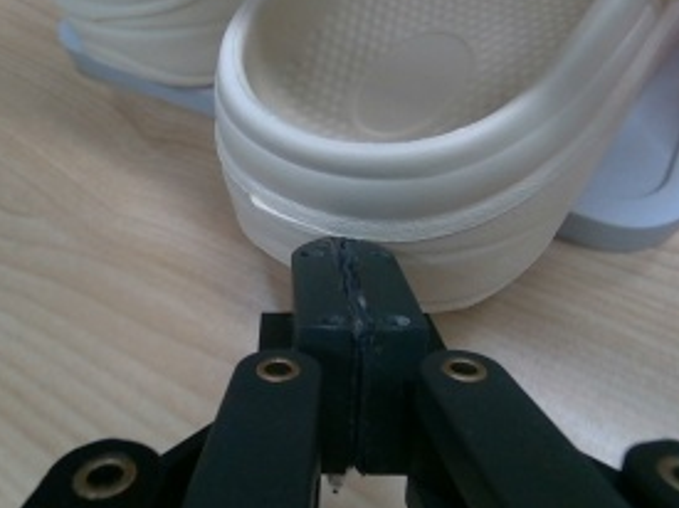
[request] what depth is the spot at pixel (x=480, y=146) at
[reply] Somewhere near 0.092 metres.
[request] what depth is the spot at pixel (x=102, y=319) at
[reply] Somewhere near 0.161 metres.
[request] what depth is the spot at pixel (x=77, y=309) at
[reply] Somewhere near 0.163 metres.
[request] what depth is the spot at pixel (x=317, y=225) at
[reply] Somewhere near 0.109 metres.
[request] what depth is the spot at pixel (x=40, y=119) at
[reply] Somewhere near 0.207 metres.
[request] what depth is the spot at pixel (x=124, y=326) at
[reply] Somewhere near 0.159 metres.
